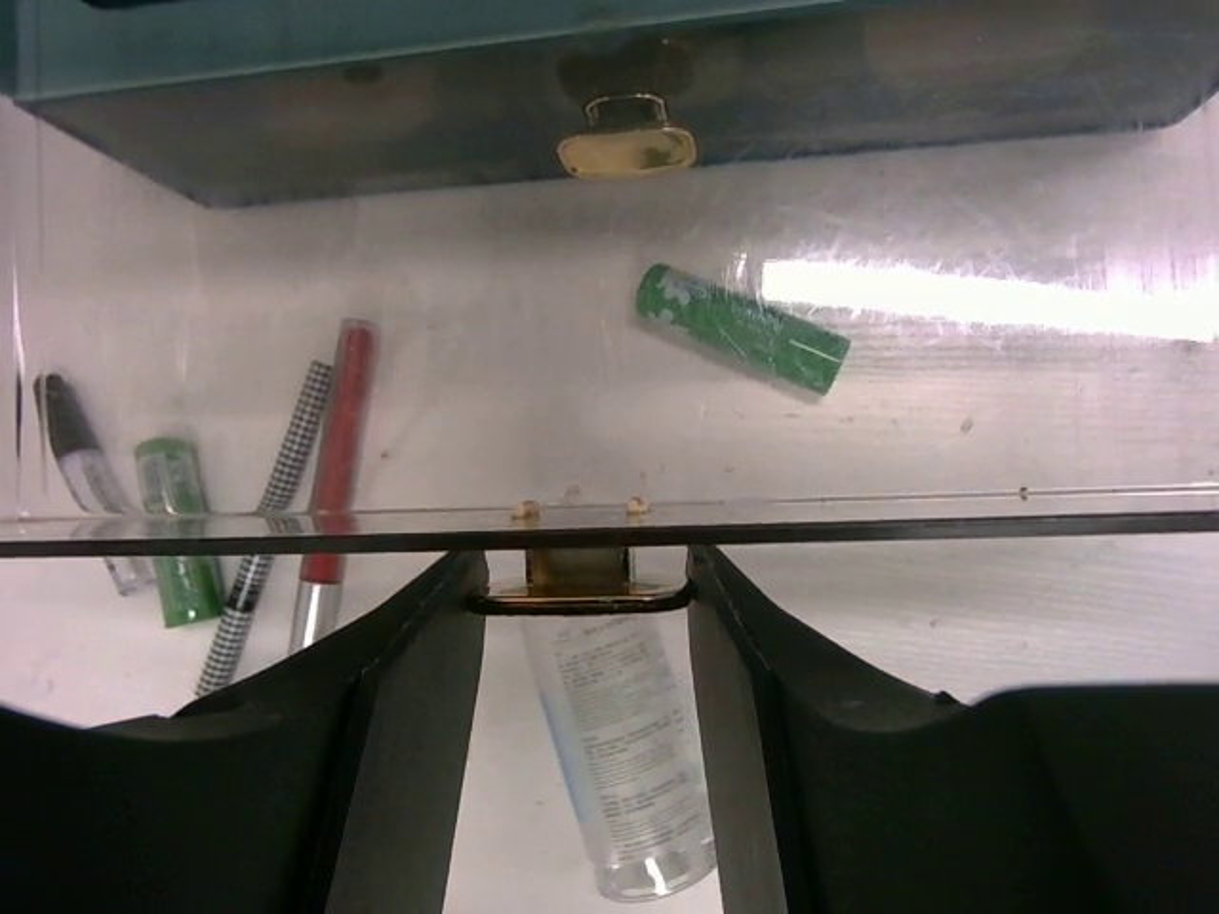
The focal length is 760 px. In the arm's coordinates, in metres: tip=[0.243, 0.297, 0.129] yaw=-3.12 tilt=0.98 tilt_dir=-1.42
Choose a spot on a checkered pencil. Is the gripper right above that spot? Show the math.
Checkered pencil: at (311, 404)
Where the gripper would land: (586, 559)
Gap right in the image ≈ -0.124 m
Gap up in the image ≈ 0.053 m
Image right, in the arm's axes = (cos(yaw), sin(yaw)) = (cos(-3.12), sin(-3.12)) = (-1.000, -0.022)
Image up, in the arm's axes = (-sin(yaw), cos(yaw)) = (0.022, -1.000)
Move = gap right · image right + gap up · image up = -0.124 · (-1.000, -0.022) + 0.053 · (0.022, -1.000) = (0.125, -0.050) m
New position = tip + move = (0.243, 0.297) + (0.125, -0.050) = (0.368, 0.247) m
Distance to move = √(0.125² + (-0.050)²) = 0.135 m
Lined up (within 0.02 m)? 0.135 ≥ 0.02, so no
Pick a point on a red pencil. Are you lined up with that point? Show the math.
Red pencil: at (319, 591)
Where the gripper would land: (586, 559)
Gap right in the image ≈ -0.118 m
Gap up in the image ≈ -0.014 m
Image right, in the arm's axes = (cos(yaw), sin(yaw)) = (cos(-3.12), sin(-3.12)) = (-1.000, -0.022)
Image up, in the arm's axes = (-sin(yaw), cos(yaw)) = (0.022, -1.000)
Move = gap right · image right + gap up · image up = -0.118 · (-1.000, -0.022) + (-0.014) · (0.022, -1.000) = (0.118, 0.017) m
New position = tip + move = (0.243, 0.297) + (0.118, 0.017) = (0.361, 0.314) m
Distance to move = √(0.118² + 0.017²) = 0.119 m
Lined up (within 0.02 m)? 0.119 ≥ 0.02, so no
